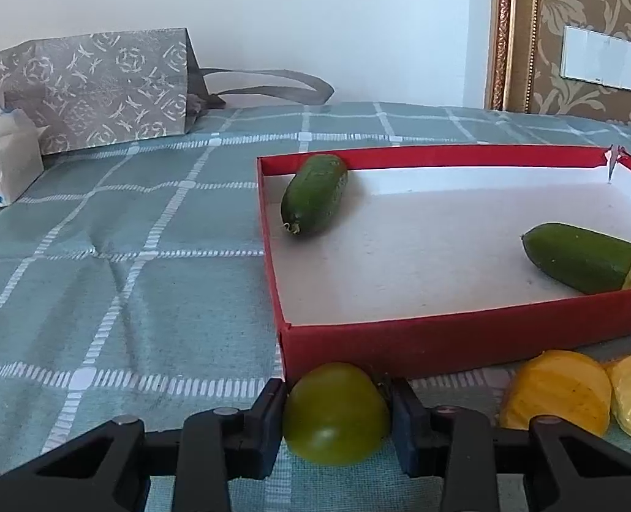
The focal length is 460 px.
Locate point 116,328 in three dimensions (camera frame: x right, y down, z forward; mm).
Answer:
(-98, 34, 208)

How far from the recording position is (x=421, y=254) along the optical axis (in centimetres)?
25.6

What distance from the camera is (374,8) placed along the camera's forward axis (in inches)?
26.35

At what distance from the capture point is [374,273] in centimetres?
24.1

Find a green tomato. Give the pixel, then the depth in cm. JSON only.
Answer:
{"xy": [336, 412], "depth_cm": 12.6}

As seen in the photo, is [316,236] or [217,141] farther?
[217,141]

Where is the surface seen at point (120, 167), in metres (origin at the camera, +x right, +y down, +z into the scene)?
(-0.186, -0.086, 0.406)

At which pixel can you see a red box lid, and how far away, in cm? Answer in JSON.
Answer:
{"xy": [513, 330], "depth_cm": 16.4}

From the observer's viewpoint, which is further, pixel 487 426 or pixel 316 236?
pixel 316 236

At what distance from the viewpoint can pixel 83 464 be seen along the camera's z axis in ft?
0.26

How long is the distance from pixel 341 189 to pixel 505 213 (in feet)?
0.38

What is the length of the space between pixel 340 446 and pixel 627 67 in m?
0.83

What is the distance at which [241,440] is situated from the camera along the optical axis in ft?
0.32

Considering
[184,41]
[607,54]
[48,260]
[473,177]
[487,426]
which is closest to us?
[487,426]

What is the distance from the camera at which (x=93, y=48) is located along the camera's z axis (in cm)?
41.0

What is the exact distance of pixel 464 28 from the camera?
68.3cm

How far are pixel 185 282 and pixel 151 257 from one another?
0.126 feet

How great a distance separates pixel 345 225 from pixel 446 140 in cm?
21.5

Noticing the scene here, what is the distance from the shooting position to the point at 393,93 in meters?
0.74

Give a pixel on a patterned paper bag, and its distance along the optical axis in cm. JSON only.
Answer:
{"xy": [90, 88], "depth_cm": 42.9}
